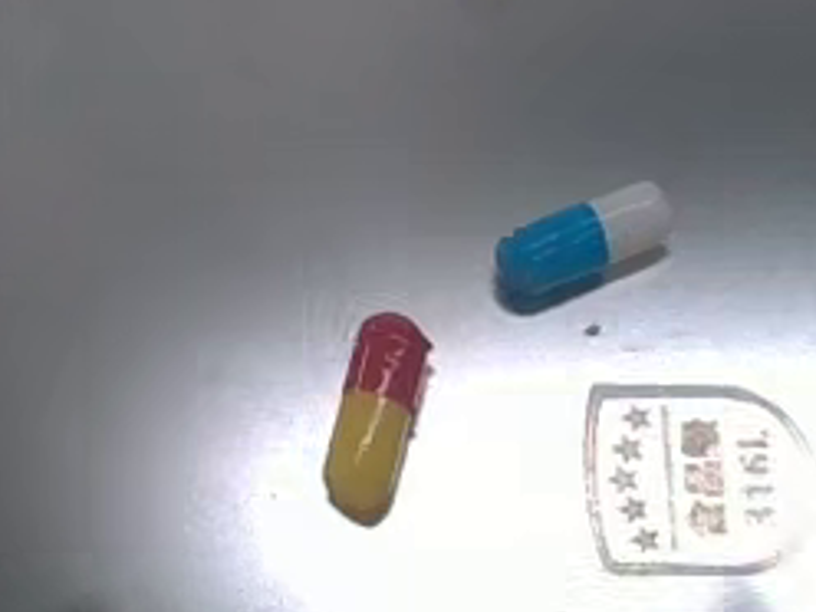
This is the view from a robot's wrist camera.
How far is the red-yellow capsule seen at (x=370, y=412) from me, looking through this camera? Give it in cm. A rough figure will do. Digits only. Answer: 13
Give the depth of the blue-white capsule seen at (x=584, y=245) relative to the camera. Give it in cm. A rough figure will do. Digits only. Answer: 13
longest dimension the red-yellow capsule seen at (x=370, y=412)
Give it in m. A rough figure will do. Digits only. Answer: 0.02
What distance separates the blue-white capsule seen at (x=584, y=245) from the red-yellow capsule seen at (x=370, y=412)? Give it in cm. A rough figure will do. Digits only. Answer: 3
